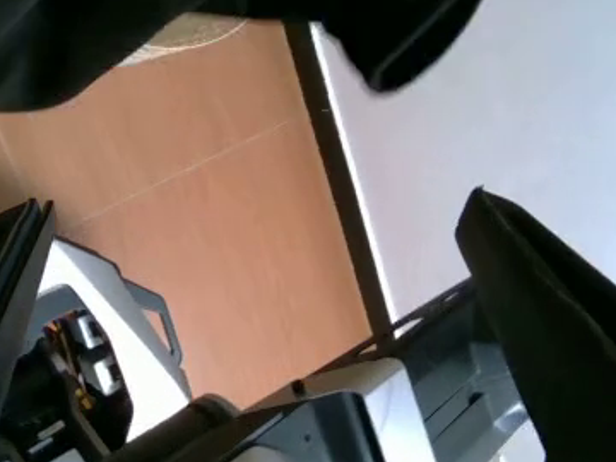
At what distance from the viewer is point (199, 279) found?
1.38m

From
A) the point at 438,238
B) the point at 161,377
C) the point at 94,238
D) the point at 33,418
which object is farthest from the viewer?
the point at 438,238

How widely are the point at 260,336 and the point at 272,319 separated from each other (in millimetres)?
60

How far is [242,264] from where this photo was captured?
4.822ft

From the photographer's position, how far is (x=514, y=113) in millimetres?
1233

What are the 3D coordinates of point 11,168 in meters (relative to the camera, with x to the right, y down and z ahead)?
(-0.597, -0.128, 1.051)

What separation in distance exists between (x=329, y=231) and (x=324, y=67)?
1.545 feet

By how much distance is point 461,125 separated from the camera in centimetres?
132.3

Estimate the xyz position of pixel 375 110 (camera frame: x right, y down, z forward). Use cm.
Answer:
(16.4, -30.4, 145.9)

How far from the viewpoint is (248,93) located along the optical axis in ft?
4.78

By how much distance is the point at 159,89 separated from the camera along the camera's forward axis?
1278mm

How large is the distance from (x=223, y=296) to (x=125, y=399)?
483mm

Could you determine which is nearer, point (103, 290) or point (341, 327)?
point (103, 290)

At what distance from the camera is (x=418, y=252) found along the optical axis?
1575 mm

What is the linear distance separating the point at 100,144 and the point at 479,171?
0.86m

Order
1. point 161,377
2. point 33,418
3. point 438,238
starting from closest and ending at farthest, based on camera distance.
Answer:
point 33,418, point 161,377, point 438,238

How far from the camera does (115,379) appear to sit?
0.97m

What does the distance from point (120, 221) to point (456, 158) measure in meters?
0.79

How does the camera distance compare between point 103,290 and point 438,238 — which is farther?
point 438,238

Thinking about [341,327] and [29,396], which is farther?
[341,327]

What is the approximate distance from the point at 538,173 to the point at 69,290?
0.97 m

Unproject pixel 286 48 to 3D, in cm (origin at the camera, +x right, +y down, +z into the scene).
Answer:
(-6.2, -49.6, 153.8)

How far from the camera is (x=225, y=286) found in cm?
143.3
